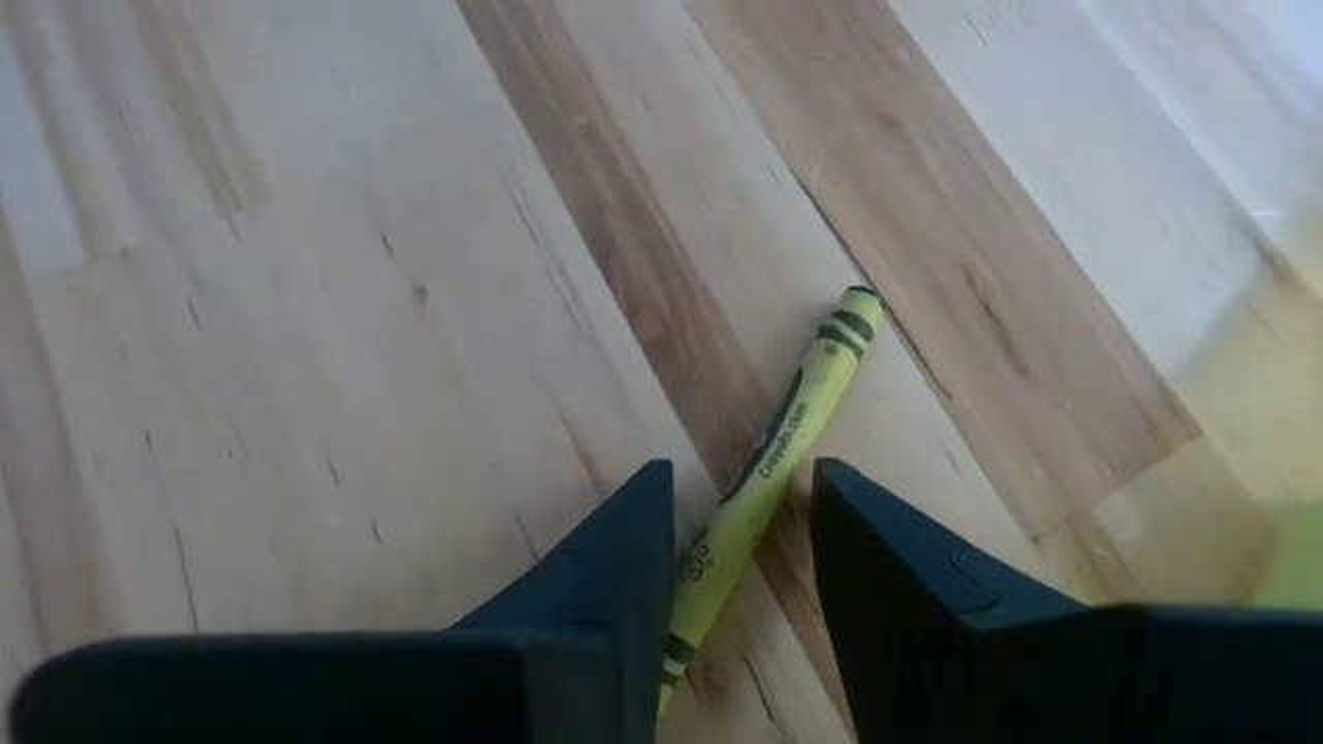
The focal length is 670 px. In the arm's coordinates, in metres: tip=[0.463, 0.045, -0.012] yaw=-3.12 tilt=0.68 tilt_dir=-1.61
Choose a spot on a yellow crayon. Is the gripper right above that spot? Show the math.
Yellow crayon: pixel (770, 480)
Spot straight below the gripper: (738, 486)
Offset right in the image ≈ 0.002 m
Offset up in the image ≈ -0.001 m
Image right, in the arm's axes = (cos(yaw), sin(yaw)) = (cos(-3.12), sin(-3.12)) = (-1.000, -0.022)
Image up, in the arm's axes = (-sin(yaw), cos(yaw)) = (0.022, -1.000)
Move = offset right × image right + offset up × image up = 0.002 × (-1.000, -0.022) + (-0.001) × (0.022, -1.000) = (-0.002, 0.001) m
New position = tip + move = (0.463, 0.045) + (-0.002, 0.001) = (0.461, 0.046) m
Distance to move = √((-0.002)² + 0.001²) = 0.002 m
Lined up (within 0.02 m)? 0.002 < 0.02, so yes
